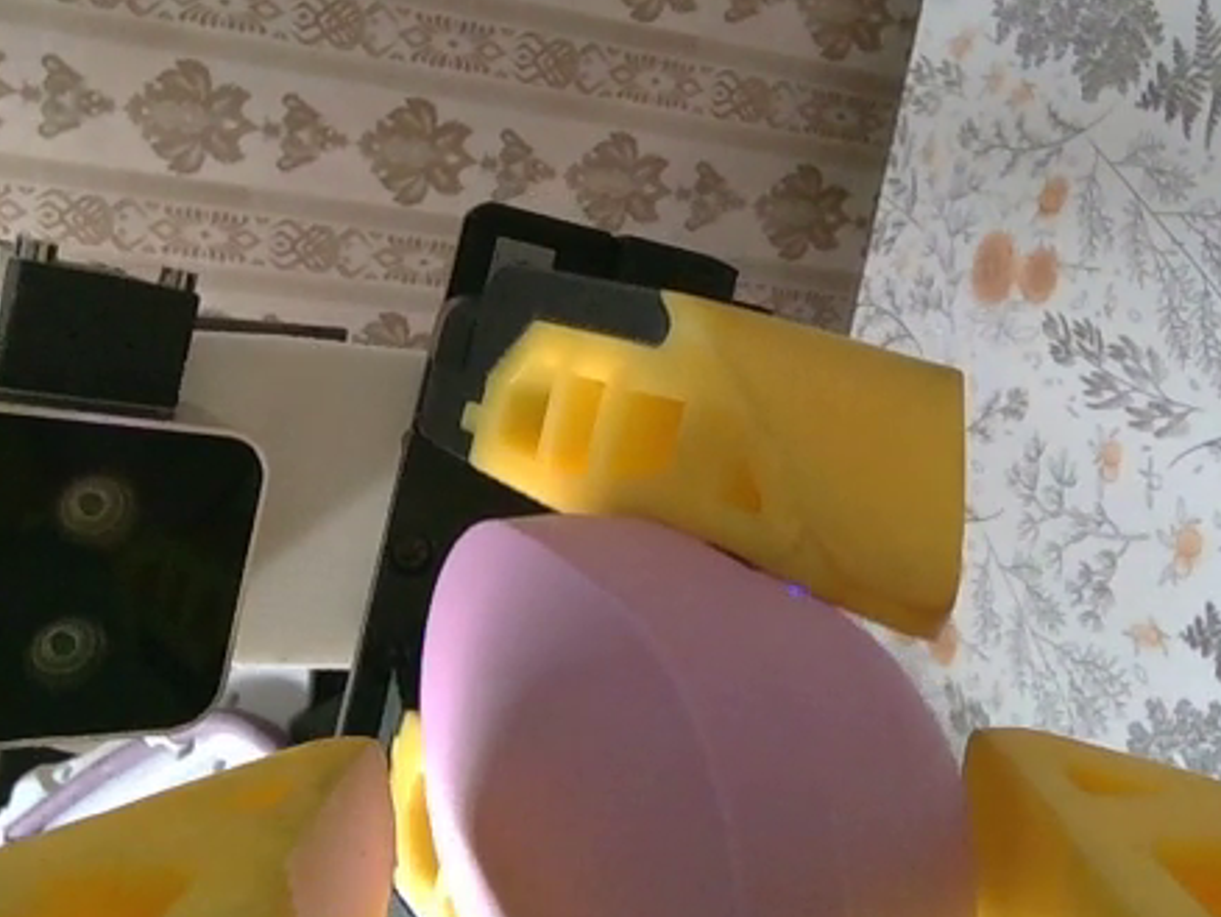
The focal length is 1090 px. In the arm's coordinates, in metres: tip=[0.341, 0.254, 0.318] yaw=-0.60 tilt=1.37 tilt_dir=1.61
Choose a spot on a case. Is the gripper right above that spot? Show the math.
Case: at (698, 790)
Spot straight below the gripper: (677, 781)
Offset right in the image ≈ 0.016 m
Offset up in the image ≈ -0.001 m
Image right, in the arm's axes = (cos(yaw), sin(yaw)) = (cos(-0.60), sin(-0.60)) = (0.825, -0.565)
Image up, in the arm's axes = (-sin(yaw), cos(yaw)) = (0.565, 0.825)
Move = offset right × image right + offset up × image up = 0.016 × (0.825, -0.565) + (-0.001) × (0.565, 0.825) = (0.013, -0.010) m
Goal = tip + move = (0.341, 0.254) + (0.013, -0.010) = (0.354, 0.244) m
Length of the move = √(0.013² + (-0.010)²) = 0.016 m
Lined up (within 0.02 m)? 0.016 < 0.02, so yes
